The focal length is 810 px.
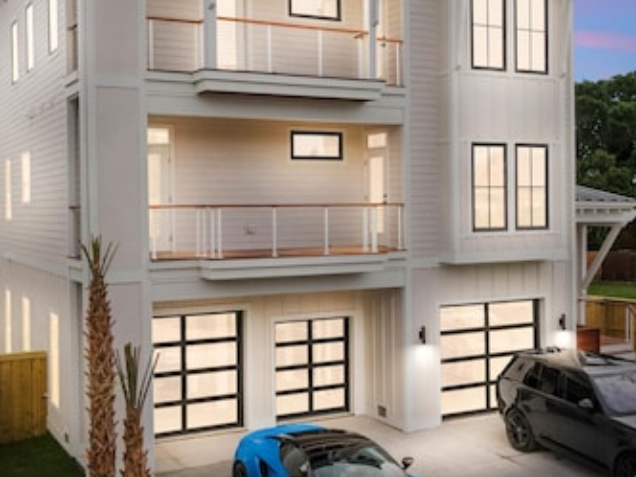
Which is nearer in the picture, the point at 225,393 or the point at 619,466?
the point at 619,466

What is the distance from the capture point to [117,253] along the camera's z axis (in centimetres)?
1437

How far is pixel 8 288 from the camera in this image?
22988 mm

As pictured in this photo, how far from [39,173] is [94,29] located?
5.61 m

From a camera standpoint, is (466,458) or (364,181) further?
(364,181)

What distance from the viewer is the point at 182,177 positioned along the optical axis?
54.1 ft

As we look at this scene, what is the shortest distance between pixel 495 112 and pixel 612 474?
7.79 meters

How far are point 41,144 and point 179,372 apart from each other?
610cm

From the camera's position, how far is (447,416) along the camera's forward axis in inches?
689

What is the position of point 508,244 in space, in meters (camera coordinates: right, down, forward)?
(4.12, 0.12, 17.11)

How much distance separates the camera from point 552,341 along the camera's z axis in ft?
59.5

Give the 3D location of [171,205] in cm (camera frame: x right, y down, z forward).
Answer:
(-265, -60, 1505)

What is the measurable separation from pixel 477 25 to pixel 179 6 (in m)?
6.20

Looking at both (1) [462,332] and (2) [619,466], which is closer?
(2) [619,466]

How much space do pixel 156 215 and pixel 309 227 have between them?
3.20m

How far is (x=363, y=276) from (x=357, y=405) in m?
3.37

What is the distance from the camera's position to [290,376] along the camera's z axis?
17.5 meters

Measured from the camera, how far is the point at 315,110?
1583 centimetres

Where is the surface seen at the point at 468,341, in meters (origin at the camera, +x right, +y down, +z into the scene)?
(3.33, 2.28, 17.67)

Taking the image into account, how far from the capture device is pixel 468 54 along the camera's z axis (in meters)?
16.6

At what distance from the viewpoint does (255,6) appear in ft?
55.4
